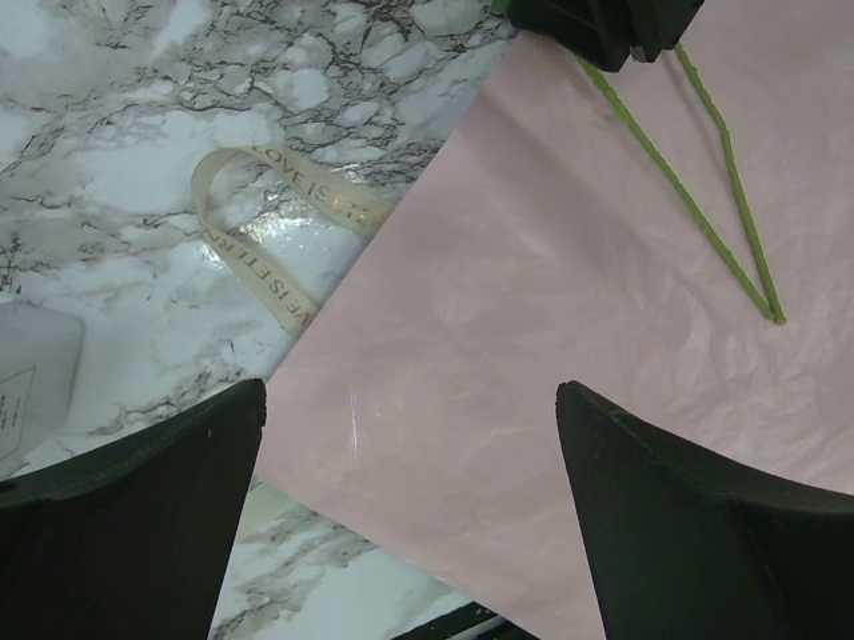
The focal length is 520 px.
Seen from the wrist camera, the cream ribbon is offset from the fingertips by 4 centimeters to the left.
The fingertips would draw even with the cream ribbon after a forward move of 17 centimeters.
Relative to the end effector, the paper at <541, 263> falls on the right.
The axial distance from the jaws to the paper at <541, 263> is 16 centimeters.
